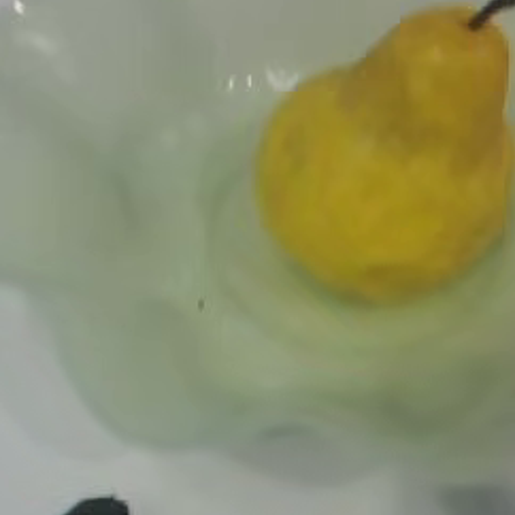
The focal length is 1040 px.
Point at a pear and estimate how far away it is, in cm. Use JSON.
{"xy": [388, 158], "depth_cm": 26.2}
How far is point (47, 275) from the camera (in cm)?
26.5
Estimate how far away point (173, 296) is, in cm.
30.2
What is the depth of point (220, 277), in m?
0.309
